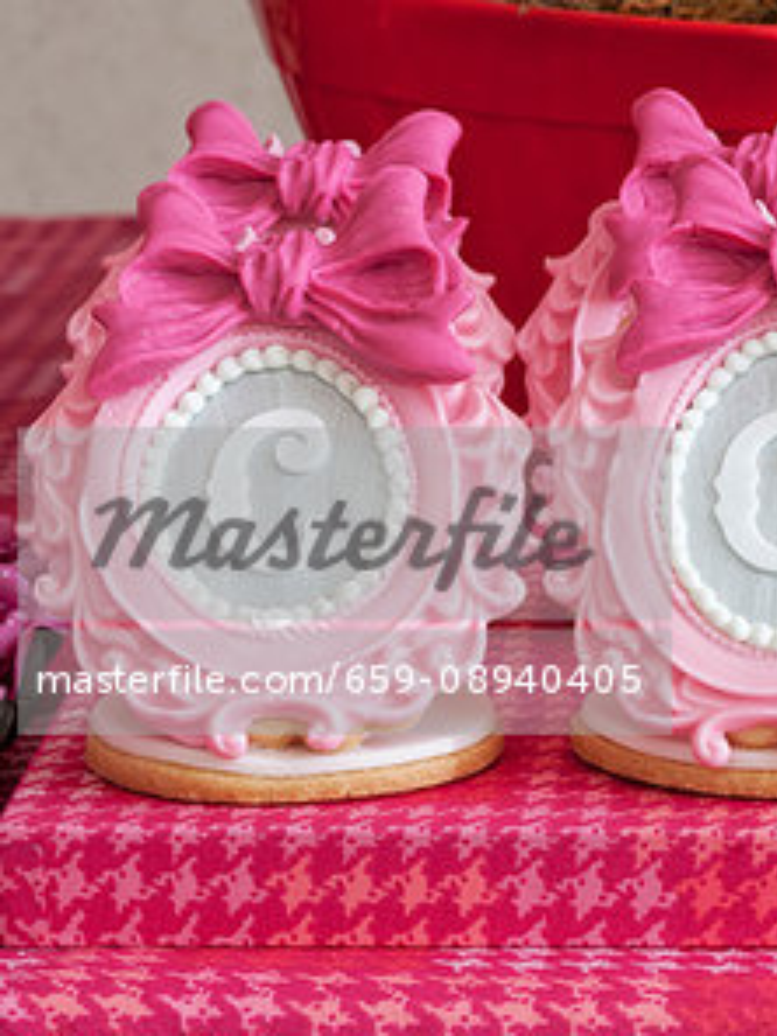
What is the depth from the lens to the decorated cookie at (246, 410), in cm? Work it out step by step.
Edge pixels: (228, 104), (228, 804)
Physical size across the line of sight ≈ 10.9 cm
Size in the image = 804 − 104 = 700 px
Focal length ≈ 4460 px
Distance from the camera = focal length × physical size ÷ size in the image = 4460 × 10.9 ÷ 700 = 69.4 cm
